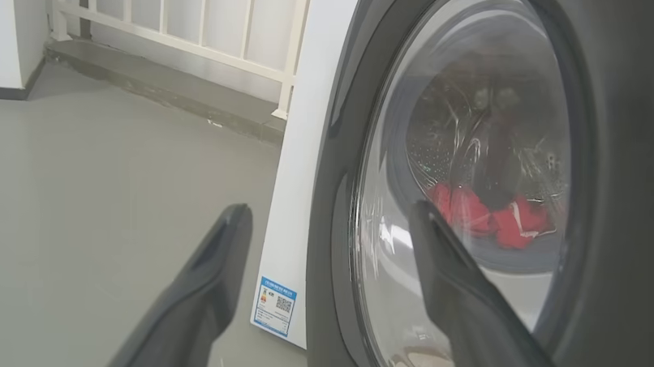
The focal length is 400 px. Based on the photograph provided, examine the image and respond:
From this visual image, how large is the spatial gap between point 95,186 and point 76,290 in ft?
1.019

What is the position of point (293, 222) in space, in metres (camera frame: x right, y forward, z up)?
(-0.047, 0.578, -0.056)

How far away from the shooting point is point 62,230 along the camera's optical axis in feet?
2.585

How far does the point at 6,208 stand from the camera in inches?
31.54

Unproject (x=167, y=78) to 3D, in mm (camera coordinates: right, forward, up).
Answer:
(-529, 1284, 347)

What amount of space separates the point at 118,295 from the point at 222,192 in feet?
1.169

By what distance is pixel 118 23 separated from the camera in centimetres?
120.2

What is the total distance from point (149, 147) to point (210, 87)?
324 millimetres

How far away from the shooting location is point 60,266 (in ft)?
2.354

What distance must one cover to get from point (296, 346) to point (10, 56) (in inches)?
43.94

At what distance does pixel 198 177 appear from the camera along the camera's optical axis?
1.031 metres

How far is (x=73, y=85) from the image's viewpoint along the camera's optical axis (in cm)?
135.2

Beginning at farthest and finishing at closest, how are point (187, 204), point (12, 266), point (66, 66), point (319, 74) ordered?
point (66, 66) → point (187, 204) → point (12, 266) → point (319, 74)

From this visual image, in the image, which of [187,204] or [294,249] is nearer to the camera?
[294,249]

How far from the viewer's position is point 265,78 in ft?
4.189

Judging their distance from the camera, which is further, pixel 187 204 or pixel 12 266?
pixel 187 204

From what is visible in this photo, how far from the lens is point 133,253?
0.787 m

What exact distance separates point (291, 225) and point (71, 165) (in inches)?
27.71

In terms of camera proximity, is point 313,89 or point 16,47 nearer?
point 313,89

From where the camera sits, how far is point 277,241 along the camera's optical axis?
60.4cm

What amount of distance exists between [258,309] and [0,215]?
57.2 cm

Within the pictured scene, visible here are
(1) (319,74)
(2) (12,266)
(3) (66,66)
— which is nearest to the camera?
(1) (319,74)

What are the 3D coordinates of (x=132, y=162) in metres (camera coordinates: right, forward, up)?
(-0.507, 1.029, 0.055)
